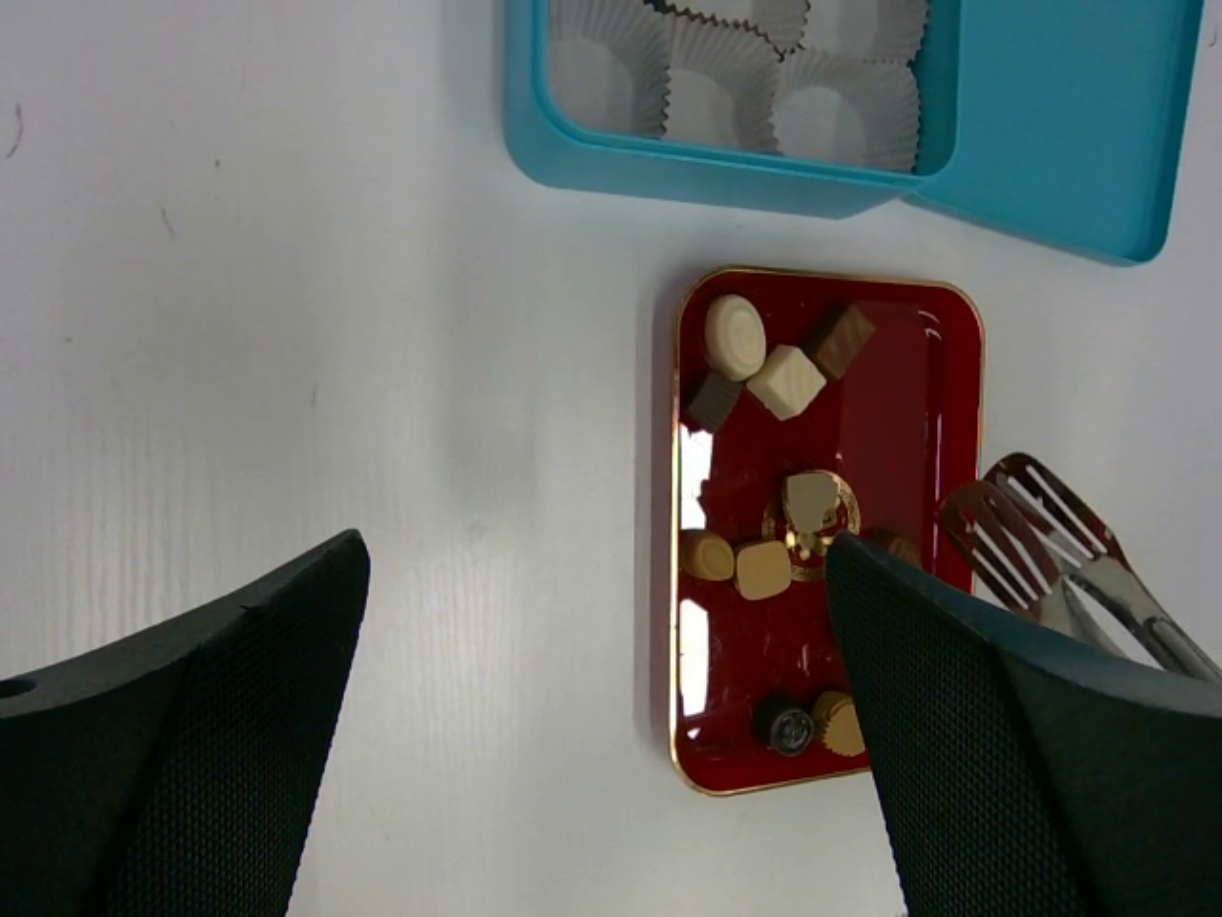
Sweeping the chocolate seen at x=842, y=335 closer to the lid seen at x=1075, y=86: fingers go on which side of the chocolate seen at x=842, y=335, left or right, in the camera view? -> left
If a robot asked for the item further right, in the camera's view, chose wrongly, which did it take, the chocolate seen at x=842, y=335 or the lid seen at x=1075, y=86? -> the chocolate
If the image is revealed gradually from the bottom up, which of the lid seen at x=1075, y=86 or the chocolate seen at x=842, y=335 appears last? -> the lid
